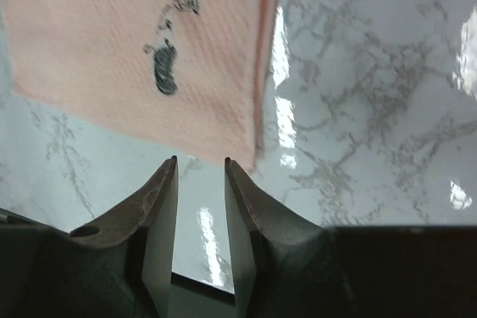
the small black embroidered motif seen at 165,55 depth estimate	221 mm
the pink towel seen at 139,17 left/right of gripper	left
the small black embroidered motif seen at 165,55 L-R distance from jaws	left 23 mm
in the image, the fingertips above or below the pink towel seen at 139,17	below
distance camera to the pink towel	221 mm
